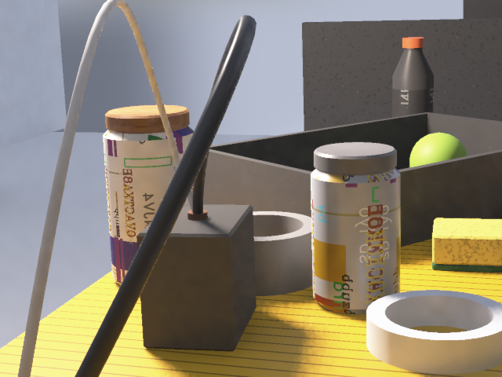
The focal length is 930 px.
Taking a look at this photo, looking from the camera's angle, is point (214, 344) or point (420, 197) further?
point (420, 197)

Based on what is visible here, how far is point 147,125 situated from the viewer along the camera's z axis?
77.2 cm

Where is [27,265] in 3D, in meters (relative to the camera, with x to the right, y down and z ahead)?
(-0.788, 0.269, 3.278)

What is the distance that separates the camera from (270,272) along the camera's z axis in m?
0.780

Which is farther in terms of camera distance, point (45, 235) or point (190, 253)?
point (190, 253)

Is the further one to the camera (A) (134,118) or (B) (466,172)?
(B) (466,172)

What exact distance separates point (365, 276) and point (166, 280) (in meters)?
0.160

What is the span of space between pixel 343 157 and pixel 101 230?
3077 mm

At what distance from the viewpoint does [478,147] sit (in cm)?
120.5

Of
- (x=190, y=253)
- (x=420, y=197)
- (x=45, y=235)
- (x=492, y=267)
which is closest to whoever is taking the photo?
(x=45, y=235)

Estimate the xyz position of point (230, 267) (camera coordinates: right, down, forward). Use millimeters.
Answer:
(-14, 55, 653)

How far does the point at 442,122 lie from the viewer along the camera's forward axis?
1.248m

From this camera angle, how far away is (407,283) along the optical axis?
0.805 metres

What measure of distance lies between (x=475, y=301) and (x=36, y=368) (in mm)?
320

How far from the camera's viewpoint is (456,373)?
619 mm

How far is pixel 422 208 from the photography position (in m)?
0.922

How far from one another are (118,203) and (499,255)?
33.5 cm

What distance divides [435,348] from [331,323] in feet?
0.383

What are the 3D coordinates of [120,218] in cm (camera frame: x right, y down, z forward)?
(-11.1, 2.6, 79.5)

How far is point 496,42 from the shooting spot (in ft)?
4.923

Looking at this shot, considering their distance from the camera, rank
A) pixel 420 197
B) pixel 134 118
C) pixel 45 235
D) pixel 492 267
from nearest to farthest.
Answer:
1. pixel 45 235
2. pixel 134 118
3. pixel 492 267
4. pixel 420 197

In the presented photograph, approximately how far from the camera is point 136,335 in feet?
2.314

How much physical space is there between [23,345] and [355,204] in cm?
39.6
